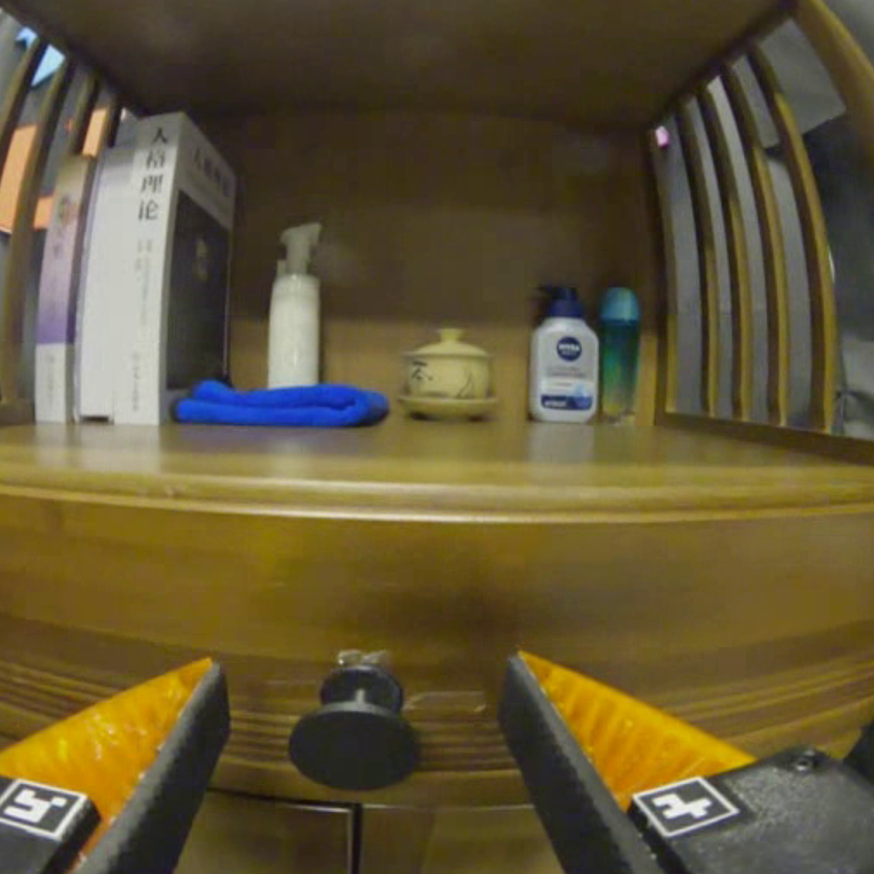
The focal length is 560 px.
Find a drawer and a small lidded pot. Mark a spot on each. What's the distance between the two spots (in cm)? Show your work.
Drawer: pixel (386, 603), depth ≈ 16.0 cm
Small lidded pot: pixel (447, 376), depth ≈ 42.7 cm
Difference across the image ≈ 12.8 cm
Depth difference = 42.7 - 16.0 = 26.7 cm
Total distance = √(difference across the image² + depth difference²) = √(12.8² + 26.7²) = 29.6 cm
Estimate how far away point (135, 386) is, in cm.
35.6
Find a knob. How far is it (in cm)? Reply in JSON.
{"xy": [355, 741], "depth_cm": 12.3}
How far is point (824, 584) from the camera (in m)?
0.150
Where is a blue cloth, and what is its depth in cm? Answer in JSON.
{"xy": [281, 407], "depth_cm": 37.1}
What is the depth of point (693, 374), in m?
0.431
